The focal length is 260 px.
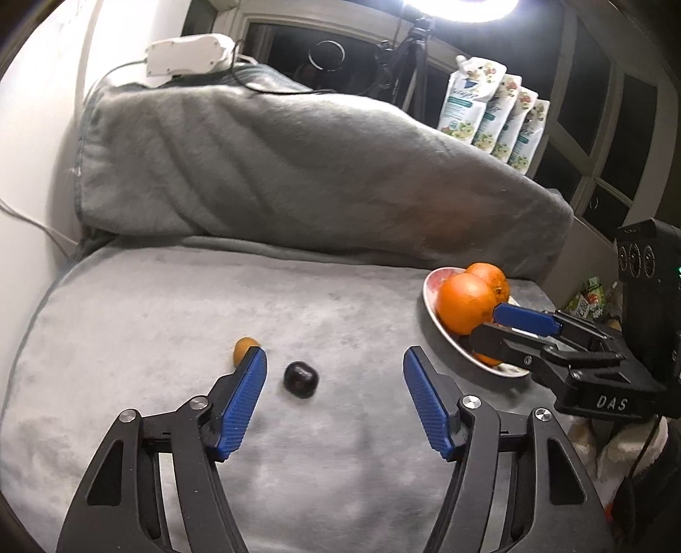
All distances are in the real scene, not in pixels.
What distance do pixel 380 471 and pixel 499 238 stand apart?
1.273 feet

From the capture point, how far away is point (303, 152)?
9.41 inches

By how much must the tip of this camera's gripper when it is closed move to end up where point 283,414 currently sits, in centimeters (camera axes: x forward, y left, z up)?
(4.3, 3.8, -6.2)

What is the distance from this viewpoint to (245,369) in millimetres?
95

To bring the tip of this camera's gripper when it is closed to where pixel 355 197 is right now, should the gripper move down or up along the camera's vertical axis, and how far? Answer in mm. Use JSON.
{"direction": "up", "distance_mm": 130}

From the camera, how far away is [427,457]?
16.2 centimetres

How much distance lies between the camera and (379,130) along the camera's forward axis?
23.8cm

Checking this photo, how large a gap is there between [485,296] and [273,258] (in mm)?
240

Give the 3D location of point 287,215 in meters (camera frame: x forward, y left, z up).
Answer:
(0.284, 0.054, 0.076)

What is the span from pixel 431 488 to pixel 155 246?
37.9 cm

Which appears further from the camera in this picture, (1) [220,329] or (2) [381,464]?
(1) [220,329]

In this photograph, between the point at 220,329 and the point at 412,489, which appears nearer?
the point at 412,489

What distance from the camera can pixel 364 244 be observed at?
0.329m

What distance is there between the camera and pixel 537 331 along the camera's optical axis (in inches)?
6.44

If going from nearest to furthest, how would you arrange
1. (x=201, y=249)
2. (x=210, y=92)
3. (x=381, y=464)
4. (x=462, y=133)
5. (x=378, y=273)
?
(x=381, y=464) → (x=210, y=92) → (x=201, y=249) → (x=378, y=273) → (x=462, y=133)

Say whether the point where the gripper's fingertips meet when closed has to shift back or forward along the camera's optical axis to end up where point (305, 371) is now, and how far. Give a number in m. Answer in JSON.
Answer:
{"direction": "forward", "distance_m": 0.055}

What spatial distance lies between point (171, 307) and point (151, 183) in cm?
14.9

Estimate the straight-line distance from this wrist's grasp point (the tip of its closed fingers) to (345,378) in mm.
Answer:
93

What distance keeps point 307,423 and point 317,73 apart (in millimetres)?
955

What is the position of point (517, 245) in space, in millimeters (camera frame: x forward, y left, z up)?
(386, -328, 67)

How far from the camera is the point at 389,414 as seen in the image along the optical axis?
0.191 meters

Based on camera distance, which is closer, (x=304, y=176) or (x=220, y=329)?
(x=220, y=329)

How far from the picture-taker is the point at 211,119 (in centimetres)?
20.3

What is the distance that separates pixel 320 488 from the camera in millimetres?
133

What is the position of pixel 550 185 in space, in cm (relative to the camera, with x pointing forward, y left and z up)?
(117.1, -138.0, 62.4)

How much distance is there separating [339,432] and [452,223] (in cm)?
29.1

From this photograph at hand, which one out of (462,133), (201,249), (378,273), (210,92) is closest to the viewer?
(210,92)
